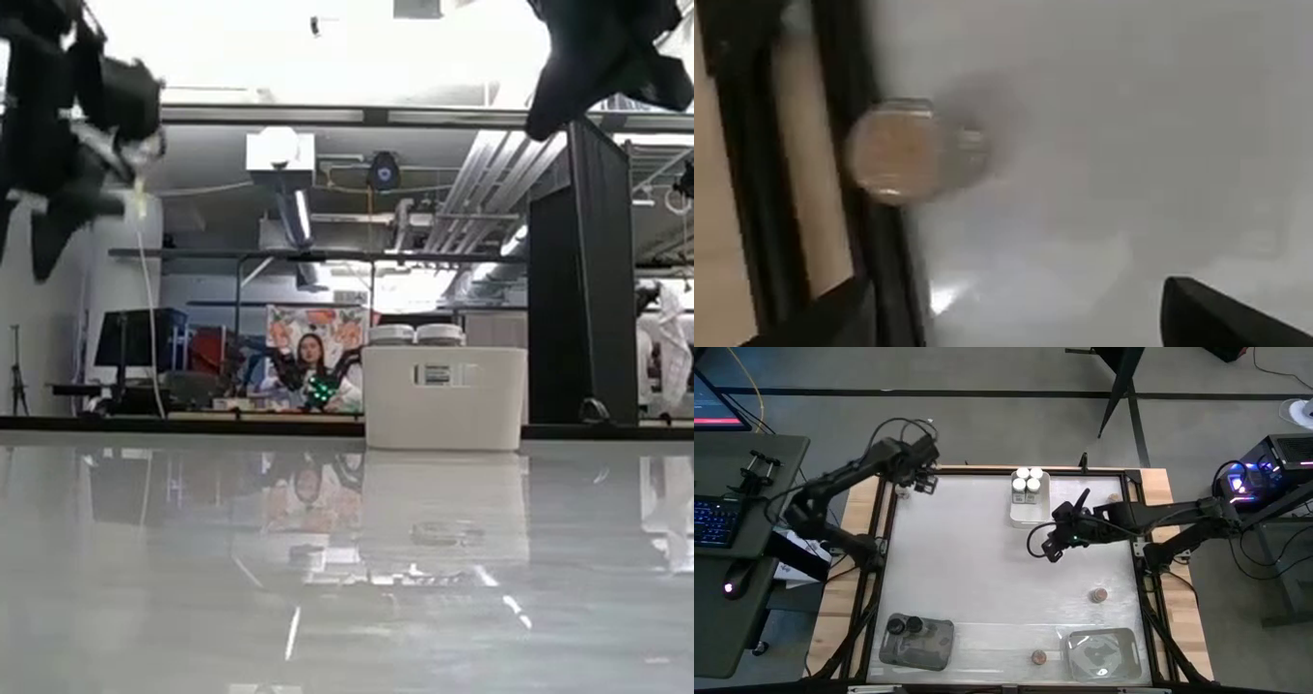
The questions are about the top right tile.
the brown-topped jar located at (907, 154) grip opening (inches): 1.5
the brown-topped jar located at (907, 154) z distance from camera (inches): 9.2
